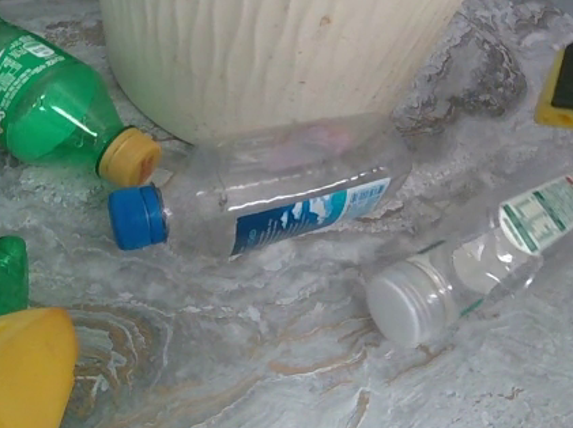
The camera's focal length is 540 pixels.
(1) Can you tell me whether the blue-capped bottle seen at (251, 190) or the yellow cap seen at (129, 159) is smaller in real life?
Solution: yellow cap
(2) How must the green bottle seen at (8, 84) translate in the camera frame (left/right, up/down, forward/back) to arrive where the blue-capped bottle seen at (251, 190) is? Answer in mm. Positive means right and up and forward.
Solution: (120, -53, 4)
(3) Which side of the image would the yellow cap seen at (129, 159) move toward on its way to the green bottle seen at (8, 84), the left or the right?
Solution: left
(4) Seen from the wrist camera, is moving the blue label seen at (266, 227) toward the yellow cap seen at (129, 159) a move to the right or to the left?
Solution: left
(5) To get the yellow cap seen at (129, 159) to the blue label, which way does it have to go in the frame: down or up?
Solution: down
